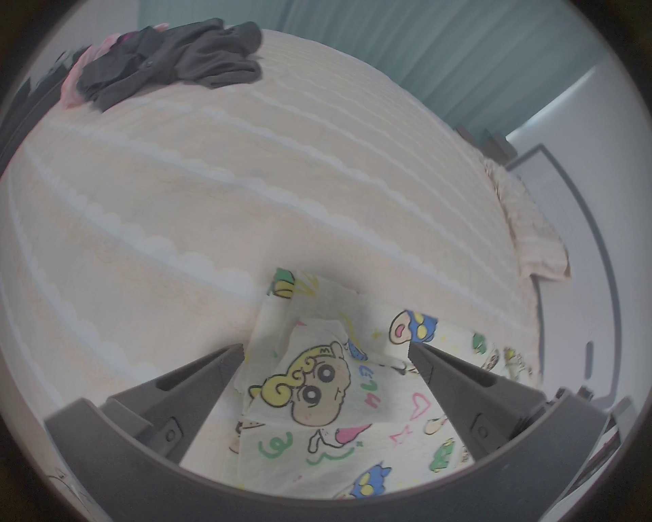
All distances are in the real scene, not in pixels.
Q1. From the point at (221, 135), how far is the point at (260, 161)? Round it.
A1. 6 cm.

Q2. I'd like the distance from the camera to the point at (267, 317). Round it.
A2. 11 cm.

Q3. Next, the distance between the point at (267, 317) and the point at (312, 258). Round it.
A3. 5 cm.

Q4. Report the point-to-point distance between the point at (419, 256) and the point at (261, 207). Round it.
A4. 17 cm.

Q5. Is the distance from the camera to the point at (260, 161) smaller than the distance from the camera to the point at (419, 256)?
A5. Yes.

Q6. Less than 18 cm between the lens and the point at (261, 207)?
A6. Yes.

